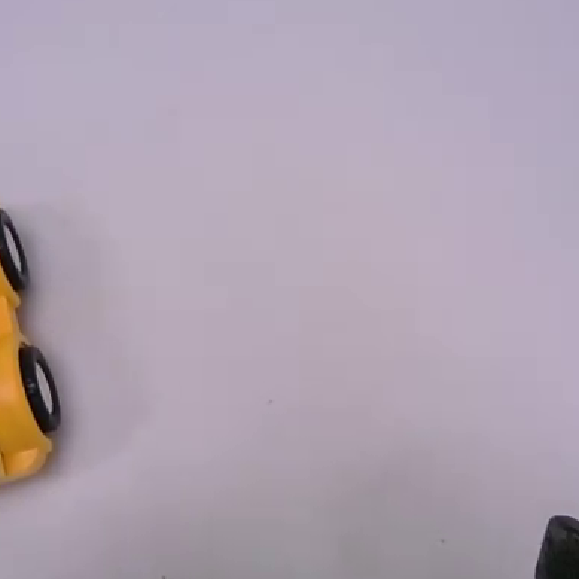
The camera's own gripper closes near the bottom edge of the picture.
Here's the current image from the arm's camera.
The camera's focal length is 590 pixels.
lateral correction for the dark-rimmed wheel at pixel (34,369) (centimeters): 6.2 left
forward gap from the gripper tips along the approach axis to the dark-rimmed wheel at pixel (34,369) (centimeters): 7.2
